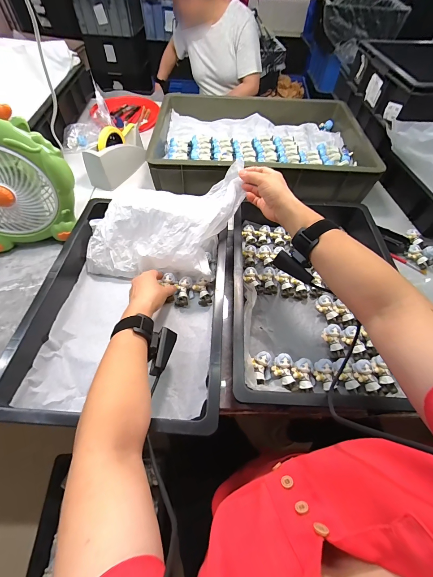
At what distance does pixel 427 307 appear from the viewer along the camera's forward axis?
0.266m

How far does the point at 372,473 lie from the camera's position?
214 millimetres

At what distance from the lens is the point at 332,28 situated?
1.255 metres

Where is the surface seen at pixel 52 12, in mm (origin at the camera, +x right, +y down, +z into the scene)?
(-930, -1568, 1441)

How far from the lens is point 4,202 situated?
1.521 ft

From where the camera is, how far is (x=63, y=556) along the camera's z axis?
0.186 m

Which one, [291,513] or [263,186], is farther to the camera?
[263,186]

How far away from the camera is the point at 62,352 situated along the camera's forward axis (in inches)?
16.63

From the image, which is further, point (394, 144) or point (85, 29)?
point (85, 29)

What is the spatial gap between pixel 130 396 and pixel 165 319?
0.204 meters

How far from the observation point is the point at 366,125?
2.408ft

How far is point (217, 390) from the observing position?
1.106ft

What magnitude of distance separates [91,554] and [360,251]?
1.280ft

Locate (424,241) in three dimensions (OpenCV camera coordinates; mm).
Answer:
(433, -98, 528)

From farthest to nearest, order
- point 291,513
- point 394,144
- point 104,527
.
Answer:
point 394,144
point 291,513
point 104,527

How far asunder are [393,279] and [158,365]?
1.035 feet

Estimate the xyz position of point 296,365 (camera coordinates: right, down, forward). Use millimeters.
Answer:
(133, 128, 423)

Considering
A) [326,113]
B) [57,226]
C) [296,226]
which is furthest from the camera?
[326,113]

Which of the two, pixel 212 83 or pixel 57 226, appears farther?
pixel 212 83

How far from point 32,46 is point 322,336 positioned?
1211mm

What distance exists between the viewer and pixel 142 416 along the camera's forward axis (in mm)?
285

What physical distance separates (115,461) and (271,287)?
1.262 feet

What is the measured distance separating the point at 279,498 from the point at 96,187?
2.472 ft
